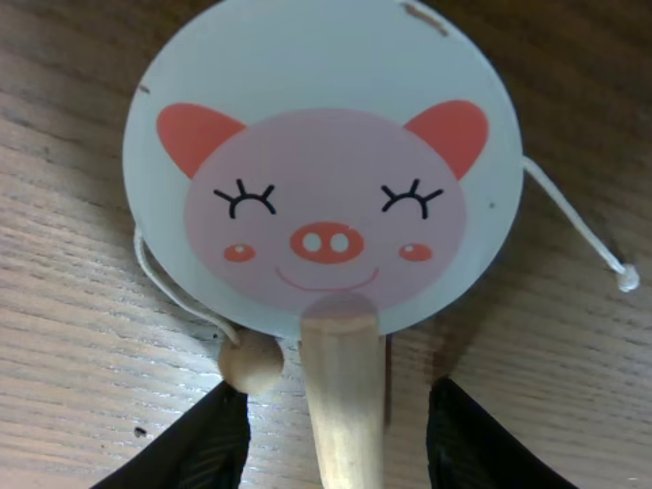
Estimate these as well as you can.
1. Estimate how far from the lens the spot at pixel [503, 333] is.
8.8 centimetres
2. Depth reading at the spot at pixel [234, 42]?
4.6 centimetres
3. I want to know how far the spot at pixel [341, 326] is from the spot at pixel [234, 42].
4.0 centimetres
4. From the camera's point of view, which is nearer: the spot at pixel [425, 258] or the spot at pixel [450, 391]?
the spot at pixel [425, 258]
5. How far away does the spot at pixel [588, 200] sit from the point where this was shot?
6.8 centimetres
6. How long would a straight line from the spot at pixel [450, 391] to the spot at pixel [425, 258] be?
3.8 centimetres
